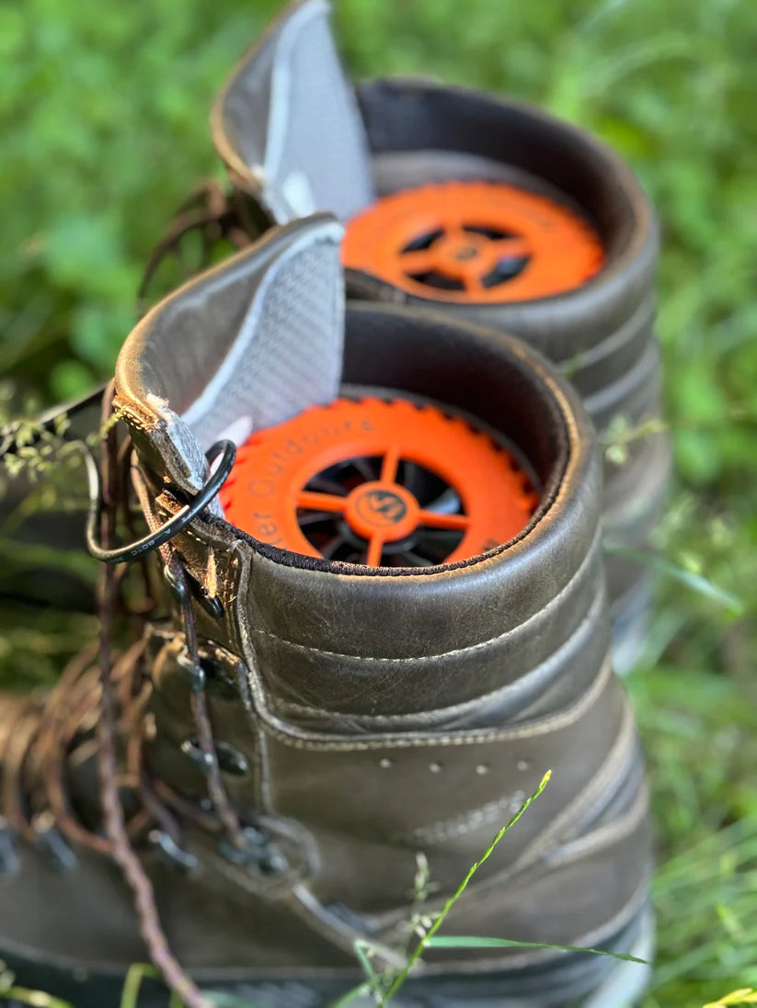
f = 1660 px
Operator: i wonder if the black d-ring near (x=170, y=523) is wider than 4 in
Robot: nope
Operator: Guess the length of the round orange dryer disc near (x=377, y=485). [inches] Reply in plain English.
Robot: It's about 3.4 in long.
